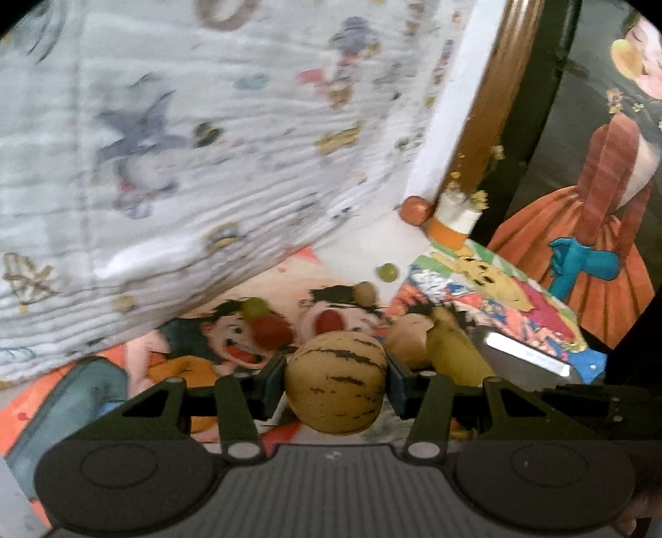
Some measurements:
Q: The spot at pixel (209, 206) or the spot at pixel (441, 107), farther from camera?
A: spot at pixel (441, 107)
Q: How do the spot at pixel (578, 161) and the spot at pixel (311, 61) compare, which is closer to the camera?
A: spot at pixel (311, 61)
Q: how far away is the spot at pixel (311, 61) from the spot at pixel (430, 439)
Report lengths in mm.
A: 221
Q: If you stretched a string from the spot at pixel (209, 206) straight to the spot at pixel (441, 107), how long would it be in mm?
A: 600
Q: The spot at pixel (317, 523) is how far from the camera in mm?
A: 39
Q: How far does the camera sit from the spot at pixel (430, 439) in mm?
A: 63
Q: Let me know the depth of the spot at pixel (226, 439). Report lengths in mm.
A: 64
